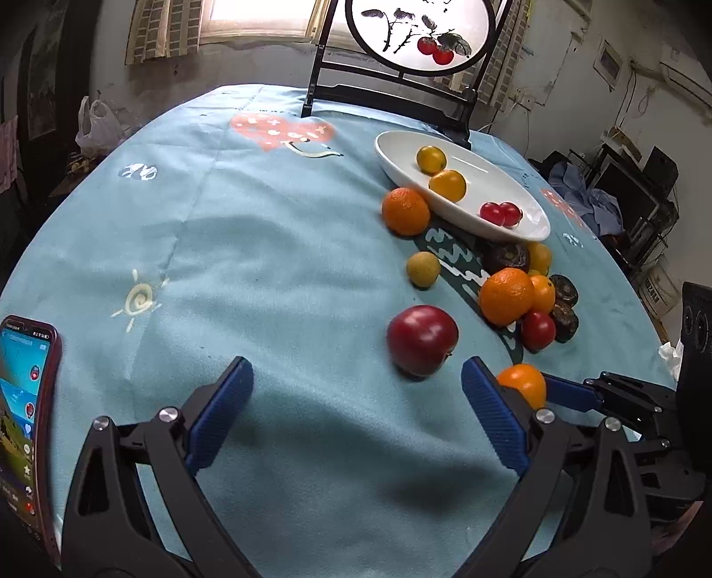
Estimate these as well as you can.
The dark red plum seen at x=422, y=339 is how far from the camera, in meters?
About 0.133 m.
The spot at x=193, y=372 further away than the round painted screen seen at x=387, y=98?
No.
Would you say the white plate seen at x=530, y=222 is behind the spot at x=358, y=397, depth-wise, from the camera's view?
Yes.
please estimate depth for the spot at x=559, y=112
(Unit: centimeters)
Maybe 96.7 cm.
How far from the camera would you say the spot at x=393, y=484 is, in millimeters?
It's about 105 mm away.
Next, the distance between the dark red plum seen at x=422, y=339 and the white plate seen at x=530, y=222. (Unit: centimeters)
Straight line: 29.8 cm.
